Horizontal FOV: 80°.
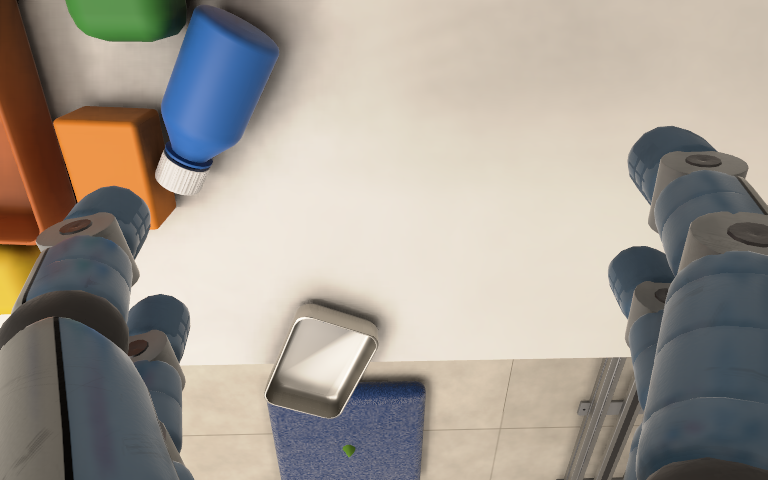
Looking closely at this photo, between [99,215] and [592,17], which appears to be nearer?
[99,215]

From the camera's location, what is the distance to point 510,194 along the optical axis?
0.278m

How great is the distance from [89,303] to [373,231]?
21.5 cm

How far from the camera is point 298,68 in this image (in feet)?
0.782

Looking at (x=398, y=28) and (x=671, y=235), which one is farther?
(x=398, y=28)

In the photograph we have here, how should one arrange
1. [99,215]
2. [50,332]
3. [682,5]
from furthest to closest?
1. [682,5]
2. [99,215]
3. [50,332]

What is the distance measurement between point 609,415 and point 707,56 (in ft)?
5.044

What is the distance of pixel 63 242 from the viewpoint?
96 mm

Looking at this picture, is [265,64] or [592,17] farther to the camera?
[592,17]

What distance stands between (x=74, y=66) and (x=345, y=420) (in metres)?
1.318

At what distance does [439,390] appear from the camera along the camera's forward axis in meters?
1.420

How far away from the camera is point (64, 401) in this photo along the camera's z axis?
0.182 ft

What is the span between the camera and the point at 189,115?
0.689 ft

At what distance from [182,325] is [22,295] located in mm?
60

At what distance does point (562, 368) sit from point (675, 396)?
147.7 centimetres

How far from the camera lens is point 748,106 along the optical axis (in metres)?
0.255

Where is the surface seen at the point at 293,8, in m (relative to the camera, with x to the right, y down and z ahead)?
(-0.044, -0.114, 0.224)

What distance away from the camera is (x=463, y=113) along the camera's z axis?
0.828ft

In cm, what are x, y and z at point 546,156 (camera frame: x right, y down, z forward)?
(9.5, -4.9, 26.6)

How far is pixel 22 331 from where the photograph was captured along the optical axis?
69 mm

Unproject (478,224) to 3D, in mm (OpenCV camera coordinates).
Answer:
(59, -10, 287)

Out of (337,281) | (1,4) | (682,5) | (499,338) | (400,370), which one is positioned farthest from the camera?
(400,370)

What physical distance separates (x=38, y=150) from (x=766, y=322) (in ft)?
0.961
